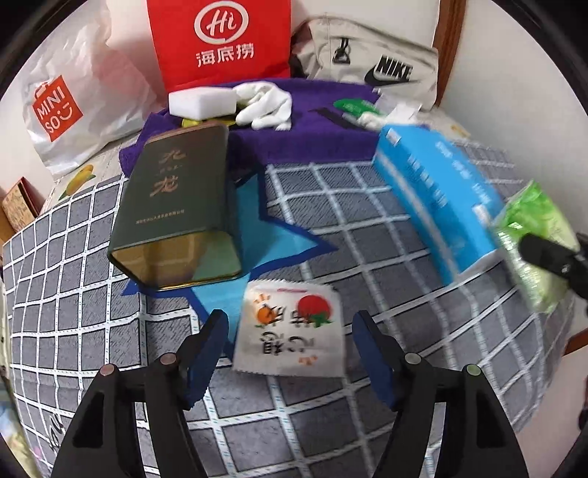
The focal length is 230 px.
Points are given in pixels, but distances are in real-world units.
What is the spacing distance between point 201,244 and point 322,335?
9.0cm

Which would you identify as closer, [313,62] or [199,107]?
[199,107]

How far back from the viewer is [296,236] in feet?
0.57

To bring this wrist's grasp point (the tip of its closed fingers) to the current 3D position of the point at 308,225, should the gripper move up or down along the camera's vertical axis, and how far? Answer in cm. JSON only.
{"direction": "up", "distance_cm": 5.9}

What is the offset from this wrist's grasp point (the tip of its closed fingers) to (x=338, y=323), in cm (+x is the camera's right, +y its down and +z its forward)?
(3.1, 0.9, 0.9)

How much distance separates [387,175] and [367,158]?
34mm

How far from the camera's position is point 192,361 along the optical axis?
0.07 meters

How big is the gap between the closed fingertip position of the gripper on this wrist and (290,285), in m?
0.03

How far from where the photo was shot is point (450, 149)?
0.535 ft

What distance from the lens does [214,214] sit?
0.11 m

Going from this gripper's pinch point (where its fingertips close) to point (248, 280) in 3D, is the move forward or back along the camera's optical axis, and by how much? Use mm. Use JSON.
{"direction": "forward", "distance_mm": 24}

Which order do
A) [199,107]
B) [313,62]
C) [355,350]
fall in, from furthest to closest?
[313,62], [199,107], [355,350]

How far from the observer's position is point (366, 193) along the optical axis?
8.01 inches

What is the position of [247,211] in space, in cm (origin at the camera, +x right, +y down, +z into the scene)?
(-3.6, -3.7, 18.6)

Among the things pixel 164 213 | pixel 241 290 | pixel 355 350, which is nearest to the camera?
pixel 164 213

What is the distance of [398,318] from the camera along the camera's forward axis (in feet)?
0.46

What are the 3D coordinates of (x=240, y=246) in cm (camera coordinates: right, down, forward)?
(-3.4, -0.6, 14.9)

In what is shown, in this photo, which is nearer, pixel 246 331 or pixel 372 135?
pixel 246 331

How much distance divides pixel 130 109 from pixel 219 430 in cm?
41.9

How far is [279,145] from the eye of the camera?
198 mm

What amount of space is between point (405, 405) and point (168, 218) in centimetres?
13.1

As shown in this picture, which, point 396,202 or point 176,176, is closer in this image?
point 176,176

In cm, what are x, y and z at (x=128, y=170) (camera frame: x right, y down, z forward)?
(-15.3, -8.0, 16.2)

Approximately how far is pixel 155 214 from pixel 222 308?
7.5cm

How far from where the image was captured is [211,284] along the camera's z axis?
15.3 centimetres

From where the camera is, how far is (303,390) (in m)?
0.12

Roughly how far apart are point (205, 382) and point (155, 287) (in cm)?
9.8
